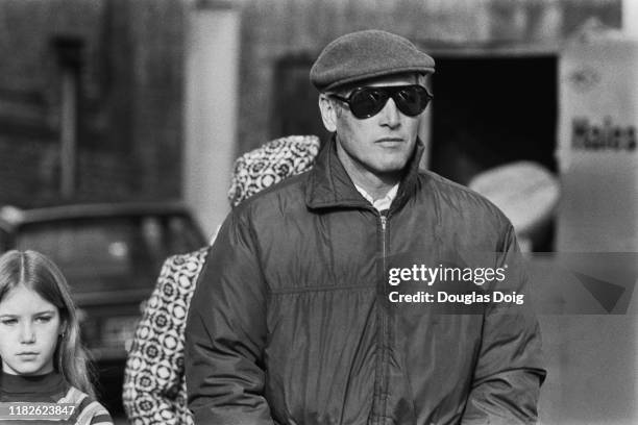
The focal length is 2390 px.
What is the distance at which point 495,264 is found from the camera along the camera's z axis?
18.4 ft

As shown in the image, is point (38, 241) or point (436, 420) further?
point (38, 241)

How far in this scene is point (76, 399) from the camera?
19.4ft

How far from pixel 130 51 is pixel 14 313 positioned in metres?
24.7

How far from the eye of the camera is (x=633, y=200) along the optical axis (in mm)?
11612

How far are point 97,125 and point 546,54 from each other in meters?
18.7

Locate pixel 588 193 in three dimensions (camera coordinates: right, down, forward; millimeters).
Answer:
(1348, -96, 11934)

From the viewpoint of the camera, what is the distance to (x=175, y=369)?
6.69 meters

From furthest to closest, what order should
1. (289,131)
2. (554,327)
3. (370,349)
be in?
1. (289,131)
2. (554,327)
3. (370,349)

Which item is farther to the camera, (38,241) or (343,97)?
(38,241)

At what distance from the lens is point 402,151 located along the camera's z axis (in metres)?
5.70

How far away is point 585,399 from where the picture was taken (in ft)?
34.1

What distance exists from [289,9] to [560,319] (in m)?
19.9

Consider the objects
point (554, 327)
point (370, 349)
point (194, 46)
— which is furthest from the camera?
point (194, 46)

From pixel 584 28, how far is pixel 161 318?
245 inches

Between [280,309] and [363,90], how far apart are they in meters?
0.59

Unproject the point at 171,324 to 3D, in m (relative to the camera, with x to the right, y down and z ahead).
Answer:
(-0.41, 0.31, 6.70)

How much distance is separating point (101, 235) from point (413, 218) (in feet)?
32.7

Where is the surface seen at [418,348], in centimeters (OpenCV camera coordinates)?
(23, 31, 546)

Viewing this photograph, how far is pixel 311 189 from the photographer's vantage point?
18.6ft

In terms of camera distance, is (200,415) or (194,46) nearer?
(200,415)

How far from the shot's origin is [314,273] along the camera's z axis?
18.1 feet

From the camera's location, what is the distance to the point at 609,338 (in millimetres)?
9481
